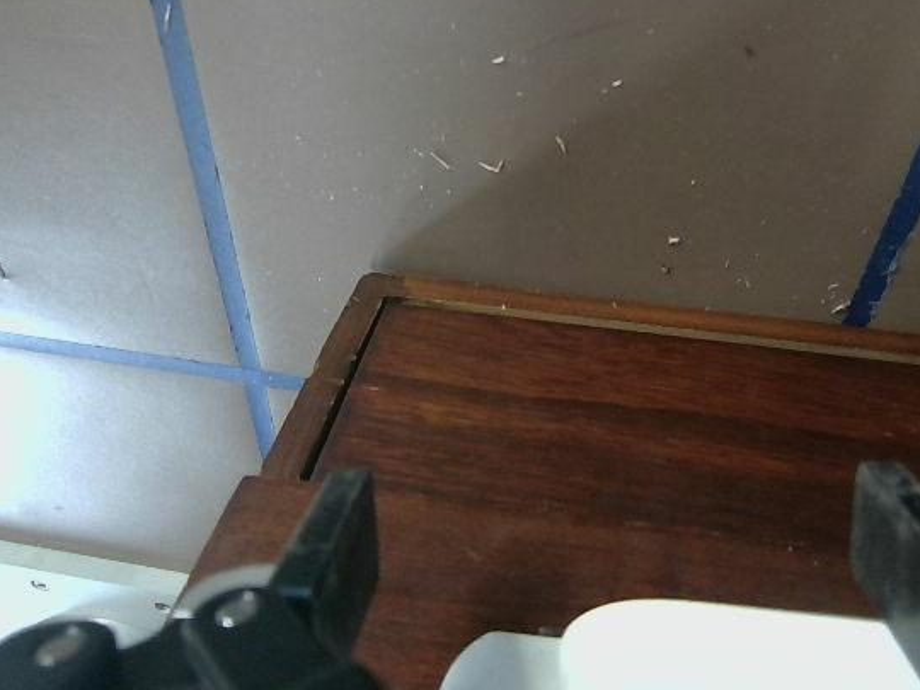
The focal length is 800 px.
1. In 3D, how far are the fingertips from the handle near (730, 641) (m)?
0.069
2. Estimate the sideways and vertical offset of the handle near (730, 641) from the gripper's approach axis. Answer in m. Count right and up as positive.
[0.031, -0.056]
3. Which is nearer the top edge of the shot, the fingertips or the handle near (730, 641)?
the fingertips
